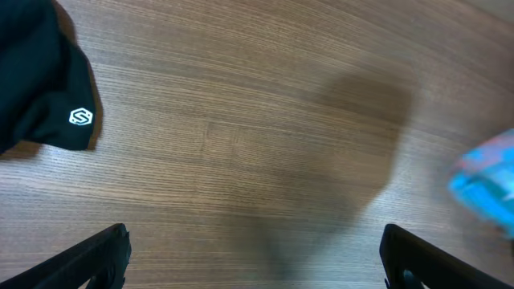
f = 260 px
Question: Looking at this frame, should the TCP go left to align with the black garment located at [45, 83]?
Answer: yep

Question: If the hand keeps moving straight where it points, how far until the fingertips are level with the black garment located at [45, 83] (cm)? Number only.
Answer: 16.1

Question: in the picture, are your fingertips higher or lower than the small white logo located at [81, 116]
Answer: lower

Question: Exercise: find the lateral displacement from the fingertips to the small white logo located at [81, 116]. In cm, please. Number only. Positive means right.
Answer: -16.8

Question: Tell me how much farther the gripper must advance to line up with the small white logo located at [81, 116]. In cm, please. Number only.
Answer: 16.2

